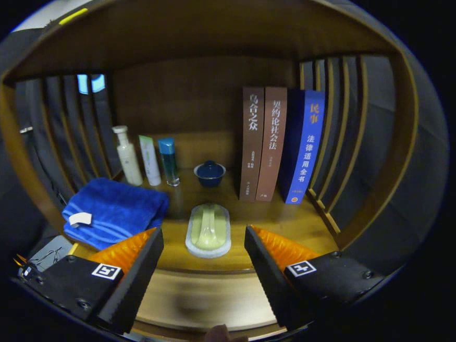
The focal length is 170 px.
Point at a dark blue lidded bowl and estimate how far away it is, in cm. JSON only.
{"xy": [209, 172], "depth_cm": 40.4}
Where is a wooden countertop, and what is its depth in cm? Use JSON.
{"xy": [278, 222], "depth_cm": 29.5}
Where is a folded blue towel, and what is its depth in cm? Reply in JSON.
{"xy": [114, 212], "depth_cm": 25.9}
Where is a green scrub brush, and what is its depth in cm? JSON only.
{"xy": [208, 229], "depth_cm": 23.9}
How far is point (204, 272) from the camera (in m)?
0.21
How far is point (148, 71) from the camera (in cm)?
39.1
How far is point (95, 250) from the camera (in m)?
0.23
